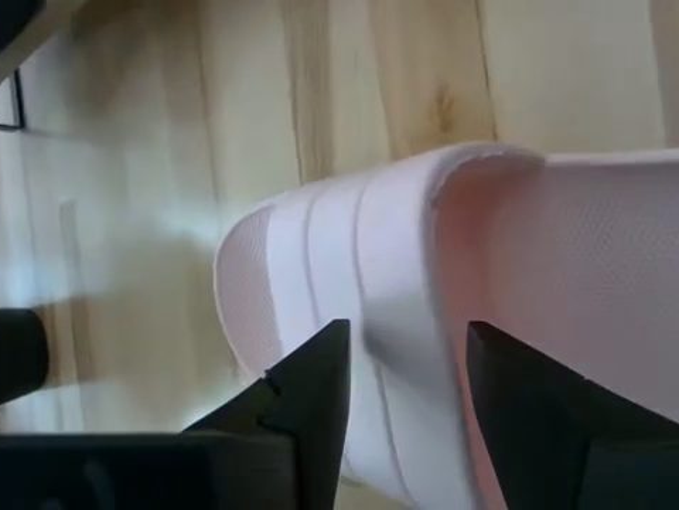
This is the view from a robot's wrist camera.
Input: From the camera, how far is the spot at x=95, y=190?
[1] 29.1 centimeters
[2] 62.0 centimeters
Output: [1] 29.1 centimeters
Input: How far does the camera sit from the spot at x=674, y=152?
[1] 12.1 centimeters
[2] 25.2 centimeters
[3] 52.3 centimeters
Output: [1] 12.1 centimeters
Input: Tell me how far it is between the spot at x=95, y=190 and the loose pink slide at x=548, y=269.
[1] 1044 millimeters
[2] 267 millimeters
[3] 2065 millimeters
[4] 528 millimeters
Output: [2] 267 millimeters
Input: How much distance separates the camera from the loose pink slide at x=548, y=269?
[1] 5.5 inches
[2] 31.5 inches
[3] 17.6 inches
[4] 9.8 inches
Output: [1] 5.5 inches
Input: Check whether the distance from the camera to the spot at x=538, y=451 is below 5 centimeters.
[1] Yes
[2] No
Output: [2] No
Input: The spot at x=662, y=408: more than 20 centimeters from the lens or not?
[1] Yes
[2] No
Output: [2] No
